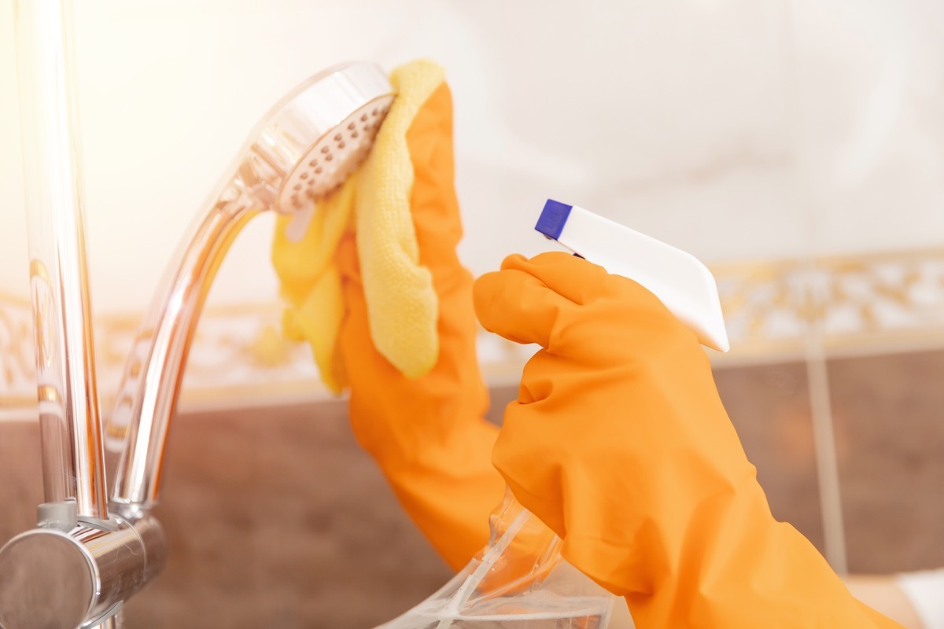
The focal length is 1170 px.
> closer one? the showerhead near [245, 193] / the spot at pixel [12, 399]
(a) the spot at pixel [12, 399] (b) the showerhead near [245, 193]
(b) the showerhead near [245, 193]
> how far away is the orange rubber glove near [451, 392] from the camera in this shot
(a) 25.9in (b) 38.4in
(a) 25.9in
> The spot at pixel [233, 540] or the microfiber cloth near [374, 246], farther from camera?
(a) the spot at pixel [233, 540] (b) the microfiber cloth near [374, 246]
(a) the spot at pixel [233, 540]
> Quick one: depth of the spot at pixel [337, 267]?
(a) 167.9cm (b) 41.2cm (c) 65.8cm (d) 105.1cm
(c) 65.8cm
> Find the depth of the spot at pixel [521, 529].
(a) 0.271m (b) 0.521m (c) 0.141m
(b) 0.521m
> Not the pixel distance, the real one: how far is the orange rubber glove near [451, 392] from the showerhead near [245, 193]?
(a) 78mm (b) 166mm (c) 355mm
(b) 166mm
